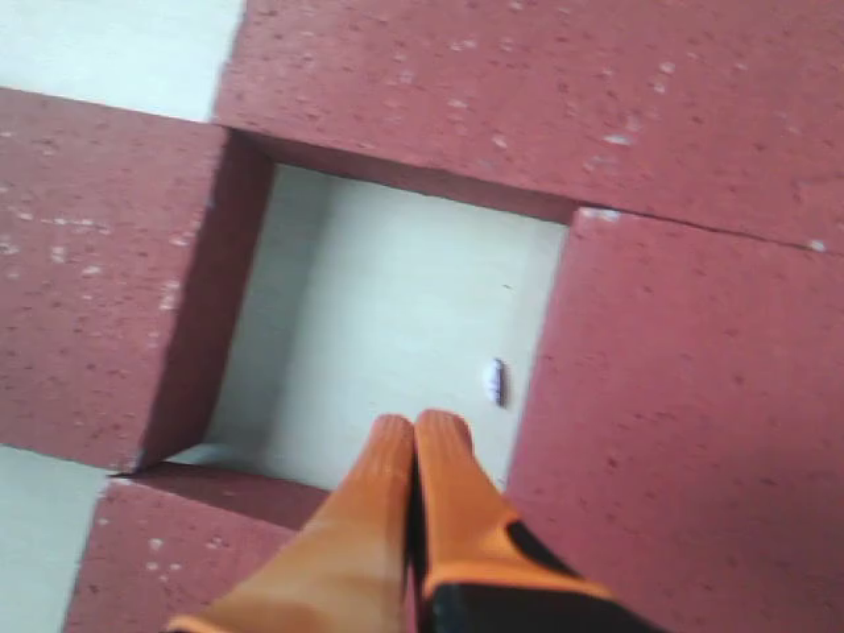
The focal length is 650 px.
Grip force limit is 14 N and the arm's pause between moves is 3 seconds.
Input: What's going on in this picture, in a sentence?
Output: A gripper is held over a gap between speckled red blocks, with a small pale object lying on the light surface inside the gap.
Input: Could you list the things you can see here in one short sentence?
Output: I can see speckled red blocks, a pale surface, a small whitish object and a two-fingered gripper.
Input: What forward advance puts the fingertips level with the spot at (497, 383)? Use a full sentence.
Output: The fingertips would draw level with the spot at (497, 383) after a forward move of 11.4 centimeters.
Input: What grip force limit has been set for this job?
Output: The grip force limit is 14 N.
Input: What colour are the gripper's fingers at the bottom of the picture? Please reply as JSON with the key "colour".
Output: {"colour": "orange"}
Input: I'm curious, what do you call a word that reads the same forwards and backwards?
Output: It's called a palindrome.
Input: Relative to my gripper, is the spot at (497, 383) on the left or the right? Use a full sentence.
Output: The spot at (497, 383) lies to the gripper's right.
